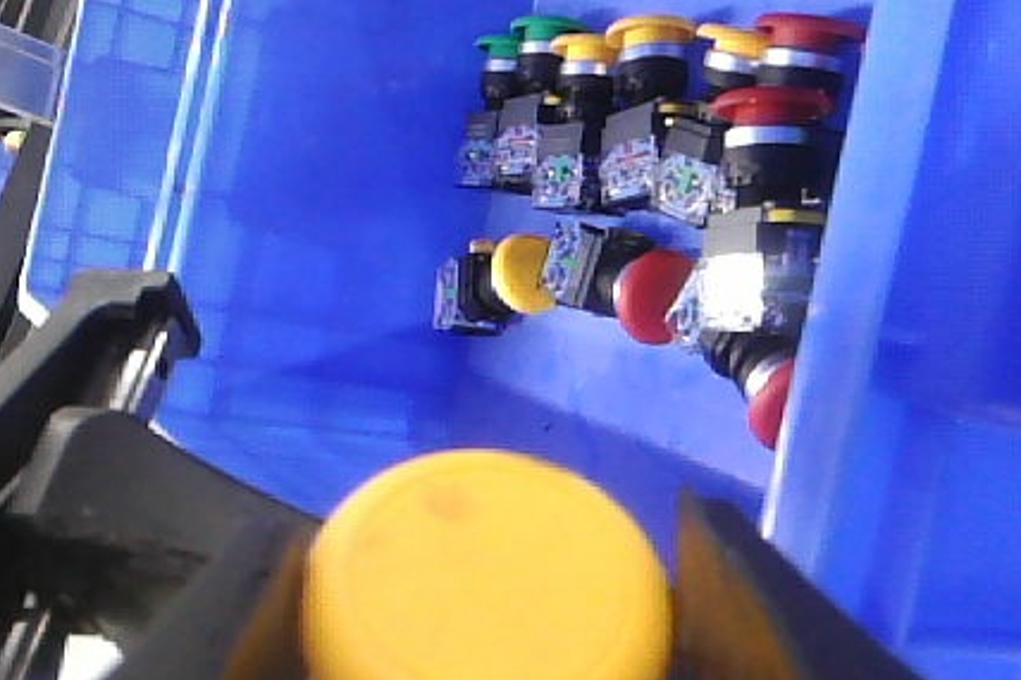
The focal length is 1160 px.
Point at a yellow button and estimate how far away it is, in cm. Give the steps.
Location: (485, 600)
Edge pixels: (304, 616), (669, 616)
Size in the image = 669 - 304 = 365 px
True size ~ 3.2 cm
Distance = focal length * true size / size in the image = 1160 * 3.2 / 365 = 10.2 cm
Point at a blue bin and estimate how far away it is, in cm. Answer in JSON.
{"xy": [146, 29], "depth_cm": 90.1}
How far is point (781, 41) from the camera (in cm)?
39.5
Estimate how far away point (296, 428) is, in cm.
56.1
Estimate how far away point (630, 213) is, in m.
0.482
